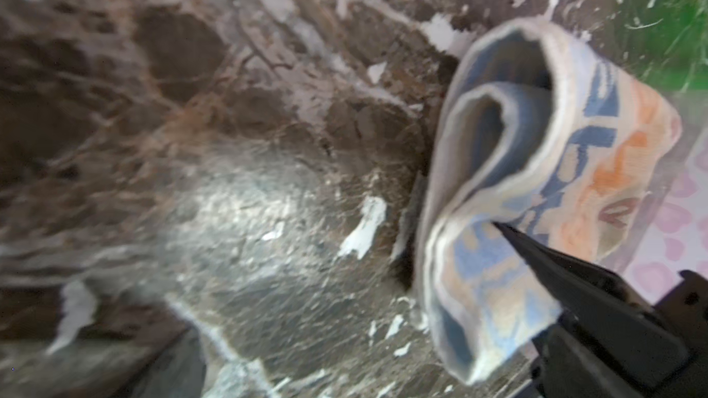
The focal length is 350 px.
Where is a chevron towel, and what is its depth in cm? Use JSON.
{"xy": [556, 134], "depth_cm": 11.5}
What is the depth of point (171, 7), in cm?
6.5
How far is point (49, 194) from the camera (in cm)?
6.4
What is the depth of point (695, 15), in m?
0.289
